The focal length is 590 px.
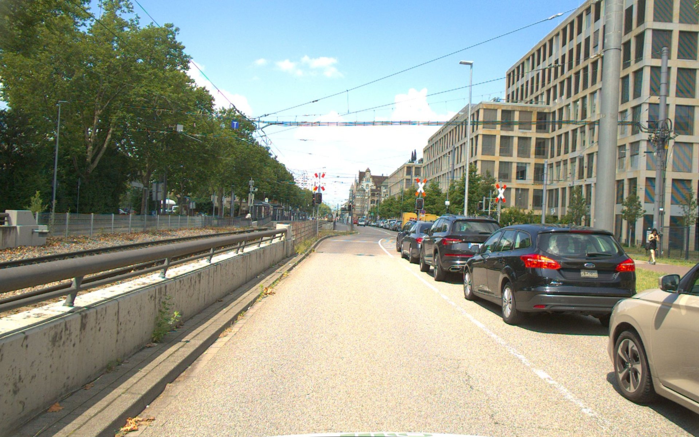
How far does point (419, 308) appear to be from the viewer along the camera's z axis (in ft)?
33.0

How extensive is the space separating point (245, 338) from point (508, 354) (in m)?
3.14

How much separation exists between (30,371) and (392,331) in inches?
192

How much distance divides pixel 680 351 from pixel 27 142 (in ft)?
136

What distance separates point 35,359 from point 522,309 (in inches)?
263

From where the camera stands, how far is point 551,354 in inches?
272

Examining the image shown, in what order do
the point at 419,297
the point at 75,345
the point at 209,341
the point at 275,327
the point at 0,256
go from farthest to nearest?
the point at 0,256 > the point at 419,297 > the point at 275,327 > the point at 209,341 > the point at 75,345

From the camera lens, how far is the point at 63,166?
1838 inches

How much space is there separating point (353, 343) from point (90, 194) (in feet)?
159

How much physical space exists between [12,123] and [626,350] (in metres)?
39.2

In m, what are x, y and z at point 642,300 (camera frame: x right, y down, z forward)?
(2.49, 0.71, 5.10)

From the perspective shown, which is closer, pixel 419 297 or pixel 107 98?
pixel 419 297

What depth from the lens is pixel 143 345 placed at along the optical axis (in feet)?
19.4

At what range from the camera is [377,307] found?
9.99 metres

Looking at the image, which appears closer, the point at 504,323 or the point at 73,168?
the point at 504,323

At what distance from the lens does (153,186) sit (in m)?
68.9

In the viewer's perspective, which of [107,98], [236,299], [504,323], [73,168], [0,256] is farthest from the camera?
[107,98]

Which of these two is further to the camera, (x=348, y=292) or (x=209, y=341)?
(x=348, y=292)

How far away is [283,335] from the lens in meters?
7.43

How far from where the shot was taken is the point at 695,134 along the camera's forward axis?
61789 millimetres

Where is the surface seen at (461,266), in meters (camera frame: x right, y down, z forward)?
(2.57, 1.20, 14.30)

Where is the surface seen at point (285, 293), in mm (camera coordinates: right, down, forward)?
(-1322, 1436, 11247)

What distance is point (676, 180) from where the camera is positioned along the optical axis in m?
62.1
